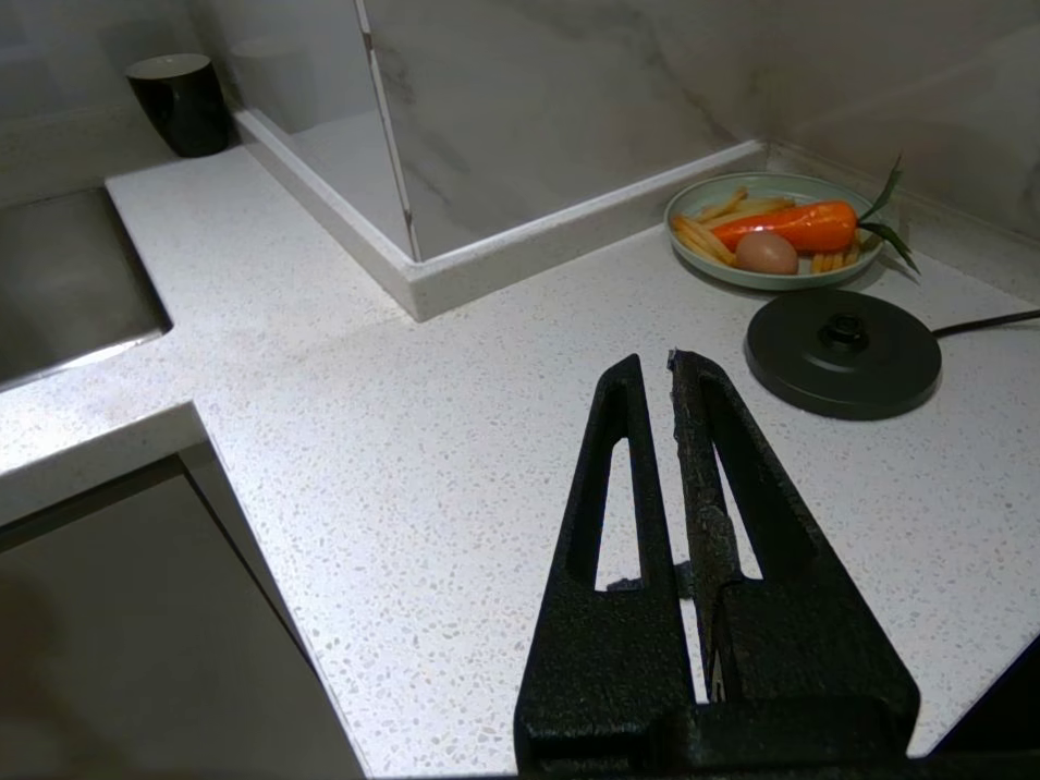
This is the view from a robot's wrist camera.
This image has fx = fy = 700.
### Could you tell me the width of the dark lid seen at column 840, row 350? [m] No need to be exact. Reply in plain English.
Edge to edge, the dark lid seen at column 840, row 350 spans 0.14m.

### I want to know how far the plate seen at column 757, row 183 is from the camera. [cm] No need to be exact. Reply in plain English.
Measured from the camera, the plate seen at column 757, row 183 is 69cm away.

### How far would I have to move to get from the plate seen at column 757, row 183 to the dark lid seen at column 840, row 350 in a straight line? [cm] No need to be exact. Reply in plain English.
The distance separating the plate seen at column 757, row 183 and the dark lid seen at column 840, row 350 is roughly 26cm.

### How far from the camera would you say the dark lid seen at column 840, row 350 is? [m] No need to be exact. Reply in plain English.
The depth of the dark lid seen at column 840, row 350 is 0.50m.

